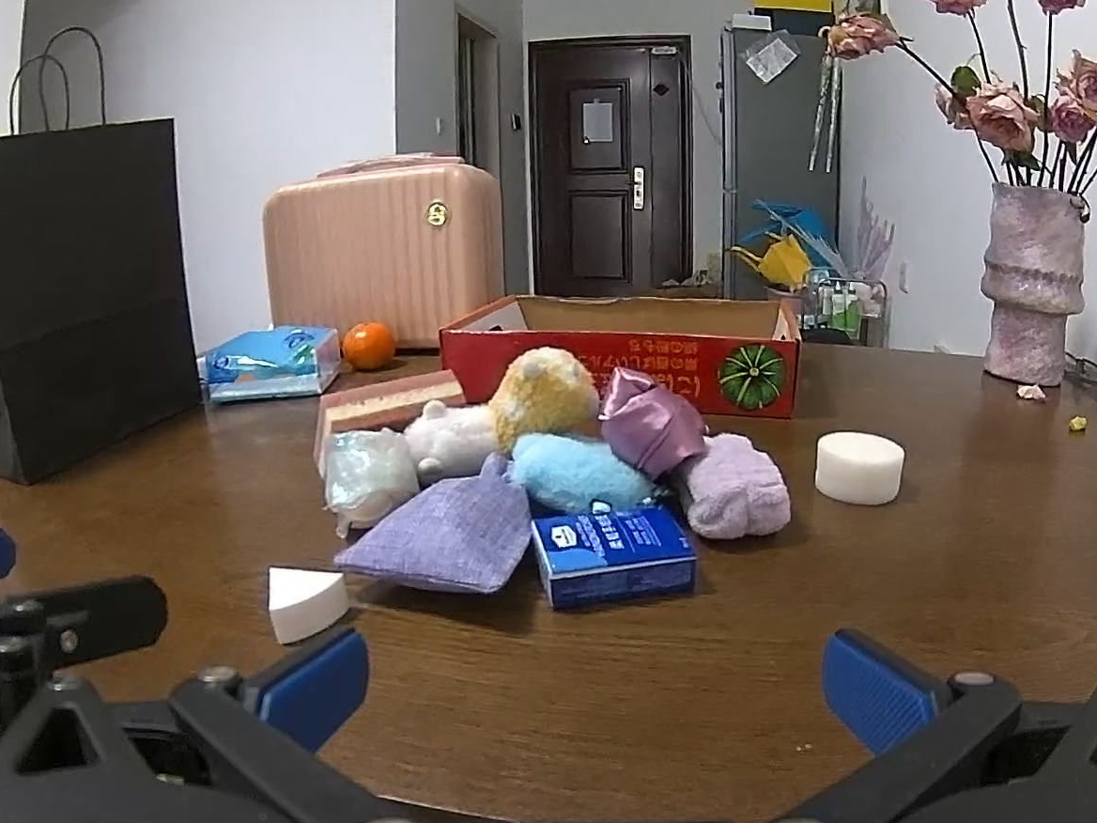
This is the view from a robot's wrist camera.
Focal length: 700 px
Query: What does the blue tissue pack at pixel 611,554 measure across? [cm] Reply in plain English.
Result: The width across the blue tissue pack at pixel 611,554 works out to 4.9 centimeters.
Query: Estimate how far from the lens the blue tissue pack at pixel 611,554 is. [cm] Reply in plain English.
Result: From the lens, the blue tissue pack at pixel 611,554 is about 33.9 centimeters away.
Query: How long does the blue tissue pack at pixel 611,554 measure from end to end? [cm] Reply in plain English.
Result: Measured along its longest side, the blue tissue pack at pixel 611,554 is about 7.8 centimeters.
